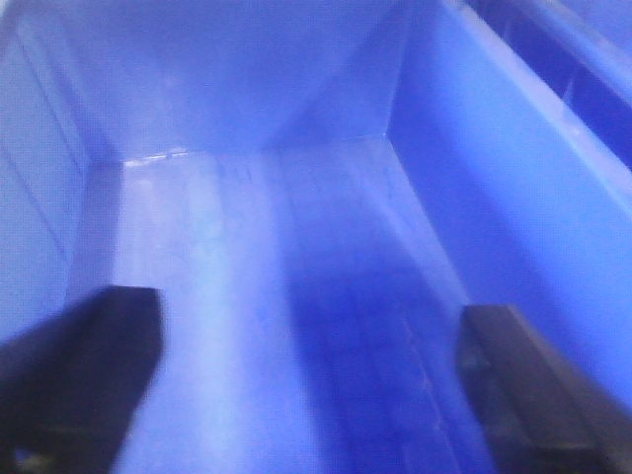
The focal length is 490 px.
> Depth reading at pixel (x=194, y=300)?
approx. 14.7 inches
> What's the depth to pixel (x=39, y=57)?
approx. 14.5 inches
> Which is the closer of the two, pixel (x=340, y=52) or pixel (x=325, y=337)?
pixel (x=325, y=337)
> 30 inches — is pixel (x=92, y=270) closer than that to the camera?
yes
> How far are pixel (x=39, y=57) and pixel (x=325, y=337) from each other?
approx. 11.7 inches
